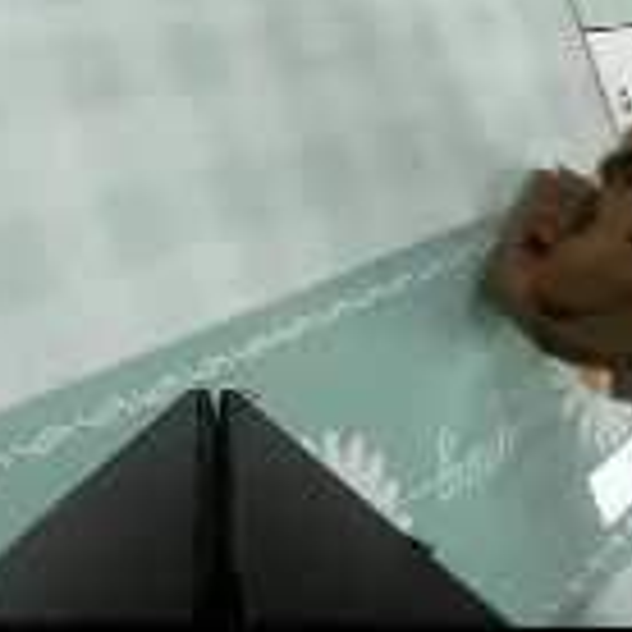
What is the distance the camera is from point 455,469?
0.674 metres

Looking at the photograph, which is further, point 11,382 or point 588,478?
point 588,478

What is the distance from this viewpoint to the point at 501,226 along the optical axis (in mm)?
774

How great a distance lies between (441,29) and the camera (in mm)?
778

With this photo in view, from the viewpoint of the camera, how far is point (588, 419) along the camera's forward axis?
808mm

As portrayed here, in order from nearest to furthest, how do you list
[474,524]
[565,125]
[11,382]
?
1. [11,382]
2. [474,524]
3. [565,125]

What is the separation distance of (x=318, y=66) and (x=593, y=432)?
13.38 inches

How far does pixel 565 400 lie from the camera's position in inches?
31.02

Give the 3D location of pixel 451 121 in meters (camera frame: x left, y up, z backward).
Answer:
(-0.093, 0.134, -0.759)

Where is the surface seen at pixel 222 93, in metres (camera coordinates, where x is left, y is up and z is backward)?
(0.051, 0.121, -0.591)

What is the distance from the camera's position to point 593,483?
792mm

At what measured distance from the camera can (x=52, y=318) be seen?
47.7cm

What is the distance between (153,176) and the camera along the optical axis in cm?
54.0

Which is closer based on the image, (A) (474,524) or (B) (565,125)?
(A) (474,524)

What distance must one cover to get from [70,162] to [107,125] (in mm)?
32

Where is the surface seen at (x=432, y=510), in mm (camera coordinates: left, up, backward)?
(-67, -112, -648)

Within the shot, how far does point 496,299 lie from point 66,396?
0.314m

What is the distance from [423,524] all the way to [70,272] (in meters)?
0.266

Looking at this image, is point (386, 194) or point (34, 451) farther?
point (386, 194)

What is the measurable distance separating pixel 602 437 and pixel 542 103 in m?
0.260

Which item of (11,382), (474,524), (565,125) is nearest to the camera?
(11,382)

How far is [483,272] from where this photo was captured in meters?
0.729

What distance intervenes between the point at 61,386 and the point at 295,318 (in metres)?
0.160
